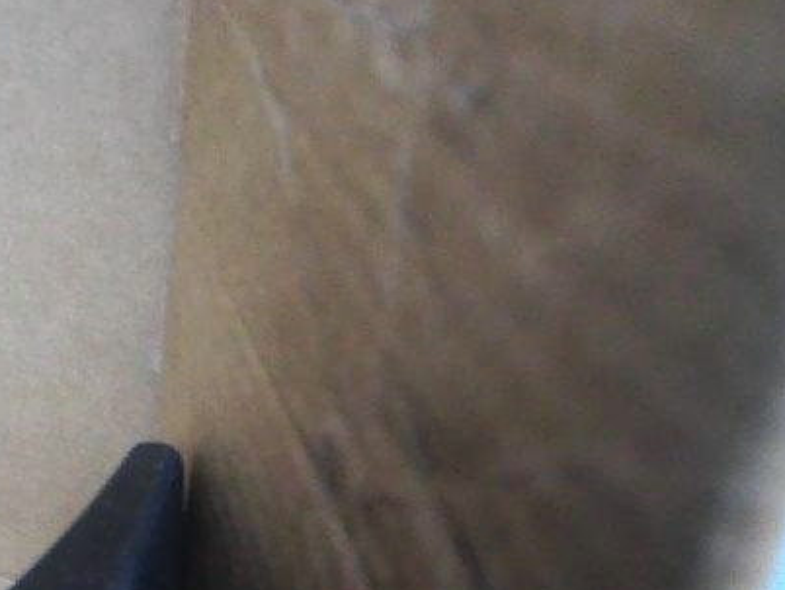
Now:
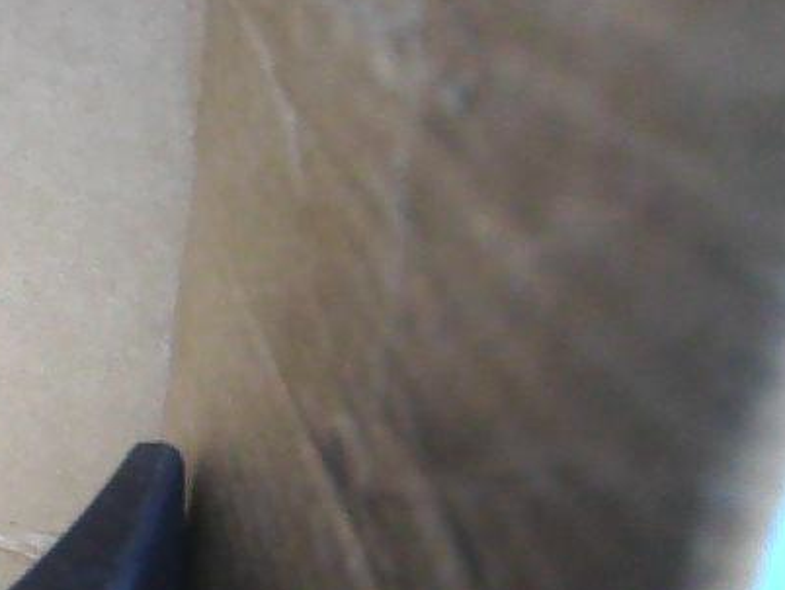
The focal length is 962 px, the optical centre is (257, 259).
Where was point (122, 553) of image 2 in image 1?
on the gripper
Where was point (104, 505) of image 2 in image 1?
on the gripper
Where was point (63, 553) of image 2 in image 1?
on the gripper
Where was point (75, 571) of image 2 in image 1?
on the gripper
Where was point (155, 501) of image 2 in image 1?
on the gripper
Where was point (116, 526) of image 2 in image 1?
on the gripper
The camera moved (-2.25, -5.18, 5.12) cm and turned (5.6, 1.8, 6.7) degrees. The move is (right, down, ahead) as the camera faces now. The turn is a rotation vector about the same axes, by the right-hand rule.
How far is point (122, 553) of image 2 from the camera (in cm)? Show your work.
Match in image 1: it moves with the camera, so can't triangulate
Estimated depth: about 9.0 cm
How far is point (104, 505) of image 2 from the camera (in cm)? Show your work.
Match in image 1: it moves with the camera, so can't triangulate
Estimated depth: about 10.0 cm
